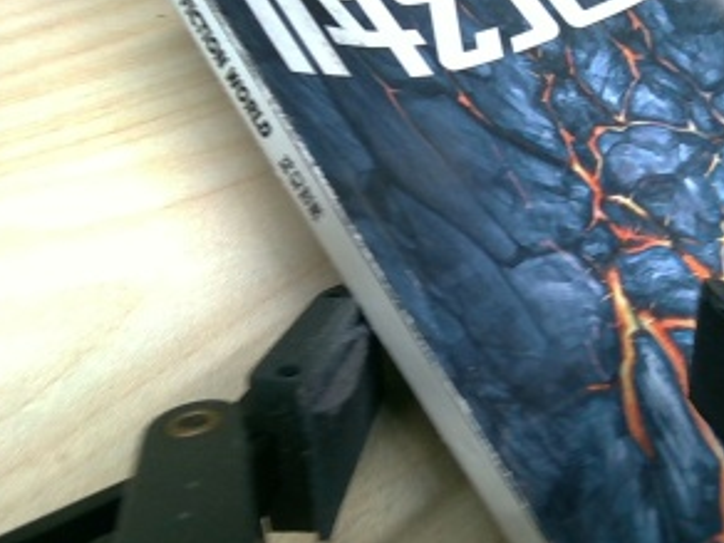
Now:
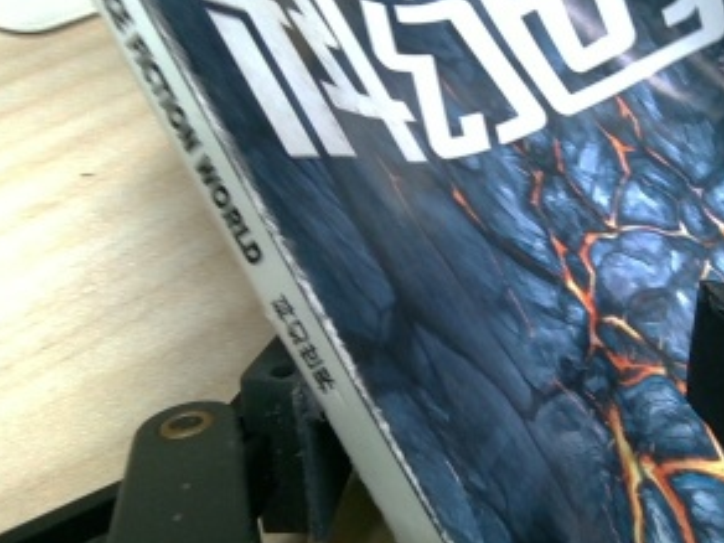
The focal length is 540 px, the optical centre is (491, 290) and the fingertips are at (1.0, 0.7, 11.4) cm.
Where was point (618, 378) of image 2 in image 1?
[620, 246]
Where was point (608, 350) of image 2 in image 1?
[612, 223]
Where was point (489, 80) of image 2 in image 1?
[507, 0]
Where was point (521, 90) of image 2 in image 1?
[537, 7]
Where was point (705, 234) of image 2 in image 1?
[713, 131]
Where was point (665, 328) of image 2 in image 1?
[672, 208]
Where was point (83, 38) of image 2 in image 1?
out of view
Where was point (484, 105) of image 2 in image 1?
[501, 21]
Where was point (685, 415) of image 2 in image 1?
[689, 282]
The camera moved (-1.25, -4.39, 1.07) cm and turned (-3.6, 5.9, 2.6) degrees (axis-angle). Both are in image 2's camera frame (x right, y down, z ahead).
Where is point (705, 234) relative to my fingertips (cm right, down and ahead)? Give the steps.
Same point in image 1: (713, 131)
Lens distortion: small
With the camera's turn undone = (713, 131) rotated by (3.6, -5.9, -2.6) degrees = (646, 91)
Parallax in y = 91 − 234 = -143 px
Pixels from centre = 91 − 290 = -199 px
Depth = (focal length × move down − pixels from centre × move ahead) / parallax = (540 × (-4.39) − (-199) × 1.07) / (-143) = (-2370.6 − (-212.93)) / (-143) = -2157.67 / (-143) = 15.1 cm
Right of the camera = (x − centre x) × depth / focal length = (705 − 491) × 15.1 / 540 = 6.0 cm
Down from the camera = (y − centre y) × depth / focal length = (234 − 290) × 15.1 / 540 = -1.6 cm
Offset = (right, down, depth) − fingertips = (6.0, -1.6, 15.1) − (1.0, 0.7, 11.4) = (5.0, -2.3, 3.7) cm
Between the fingers? no
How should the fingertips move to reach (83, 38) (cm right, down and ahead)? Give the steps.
Same point in image 1: out of view, so can't triangulate
Depth by eye ≈ 11.1 cm
Right of the camera = (x − centre x) × depth / focal length = (83 − 491) × 11.1 / 540 = -8.4 cm
Down from the camera = (y − centre y) × depth / focal length = (38 − 290) × 11.1 / 540 = -5.2 cm
Offset = (right, down, depth) − fingertips = (-8.4, -5.2, 11.1) − (1.0, 0.7, 11.4) = (-9.4, -5.9, -0.3) cm
Between the fingers? no
